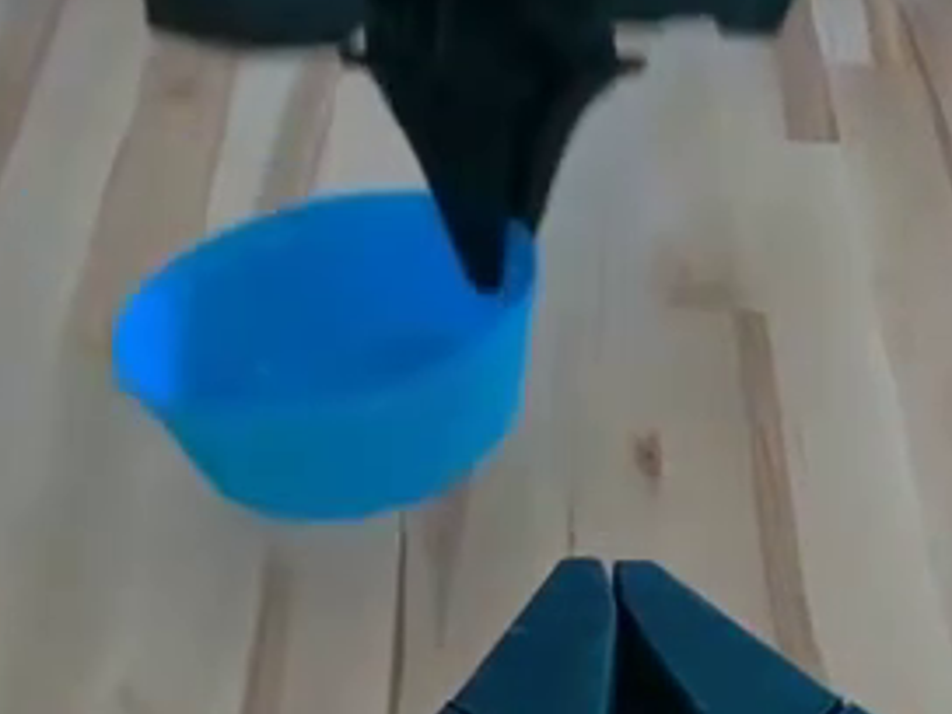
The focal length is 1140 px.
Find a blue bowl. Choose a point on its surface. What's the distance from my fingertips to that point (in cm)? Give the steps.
Where the fingertips would meet: pixel (636, 626), depth ≈ 10.9 cm
Blue bowl: pixel (316, 351), depth ≈ 35.6 cm
Forward = object depth - fingertip depth = 35.6 - 10.9 = 24.7 cm
Right of the fingertips ≈ -7.6 cm
Down from the fingertips ≈ -4.3 cm
Straight-line distance = √(forward² + right² + down²) = √(24.7² + (-7.6)² + (-4.3)²) = 26.2 cm
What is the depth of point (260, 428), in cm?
27.8
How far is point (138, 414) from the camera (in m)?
0.40
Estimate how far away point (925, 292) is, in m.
0.44
